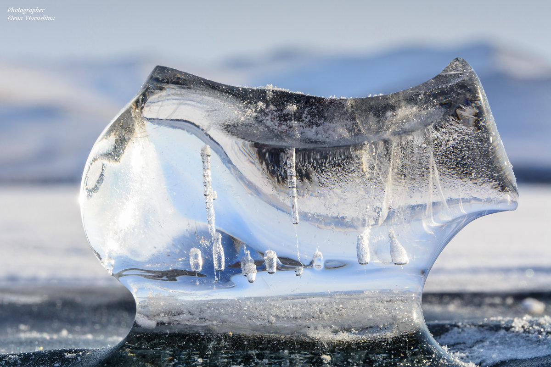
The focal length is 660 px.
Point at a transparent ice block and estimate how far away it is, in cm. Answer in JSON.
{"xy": [289, 203], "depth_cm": 44.3}
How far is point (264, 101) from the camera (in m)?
0.454
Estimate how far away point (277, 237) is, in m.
0.444
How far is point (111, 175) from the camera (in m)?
0.444
